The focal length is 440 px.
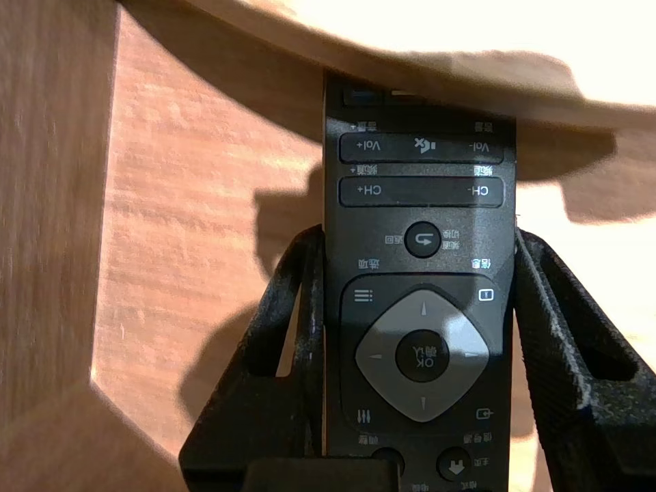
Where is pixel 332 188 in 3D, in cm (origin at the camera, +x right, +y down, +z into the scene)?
(0.1, -1.2, 8.8)

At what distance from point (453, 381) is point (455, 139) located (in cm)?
4.7

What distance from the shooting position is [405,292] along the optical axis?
0.09 m

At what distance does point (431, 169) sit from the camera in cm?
8.6

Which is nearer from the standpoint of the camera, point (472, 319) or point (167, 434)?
point (472, 319)

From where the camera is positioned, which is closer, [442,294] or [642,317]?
[442,294]

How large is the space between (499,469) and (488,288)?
0.03 metres

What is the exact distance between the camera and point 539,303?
73mm

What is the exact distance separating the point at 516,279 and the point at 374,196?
0.03m

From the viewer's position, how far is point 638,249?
0.14 metres

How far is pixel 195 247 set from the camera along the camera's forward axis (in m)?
0.17

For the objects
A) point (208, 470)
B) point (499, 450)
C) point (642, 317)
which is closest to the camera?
point (208, 470)

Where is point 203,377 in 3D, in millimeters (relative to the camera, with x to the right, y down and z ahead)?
(-48, 51, 173)

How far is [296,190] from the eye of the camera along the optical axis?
0.16m

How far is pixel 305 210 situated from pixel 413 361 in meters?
0.09

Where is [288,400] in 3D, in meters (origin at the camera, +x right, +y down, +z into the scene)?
(-0.005, 0.021, 0.061)

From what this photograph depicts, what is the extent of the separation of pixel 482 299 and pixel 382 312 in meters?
0.02

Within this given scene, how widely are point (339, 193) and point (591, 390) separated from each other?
0.06 meters

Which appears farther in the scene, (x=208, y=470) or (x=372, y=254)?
(x=372, y=254)

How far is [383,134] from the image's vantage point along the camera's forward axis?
87mm

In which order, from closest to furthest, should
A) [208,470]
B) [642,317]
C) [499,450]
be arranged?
1. [208,470]
2. [499,450]
3. [642,317]

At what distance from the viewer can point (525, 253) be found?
3.27 inches

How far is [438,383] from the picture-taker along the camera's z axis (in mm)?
82
